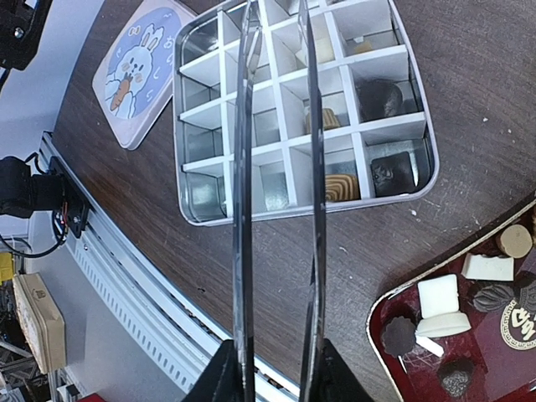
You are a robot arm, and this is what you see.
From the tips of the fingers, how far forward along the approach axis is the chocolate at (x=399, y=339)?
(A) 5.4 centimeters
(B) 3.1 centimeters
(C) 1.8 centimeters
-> A
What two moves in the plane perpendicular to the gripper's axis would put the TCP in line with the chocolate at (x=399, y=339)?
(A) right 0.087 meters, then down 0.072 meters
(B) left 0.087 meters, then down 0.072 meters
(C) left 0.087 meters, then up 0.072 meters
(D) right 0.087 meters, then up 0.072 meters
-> A
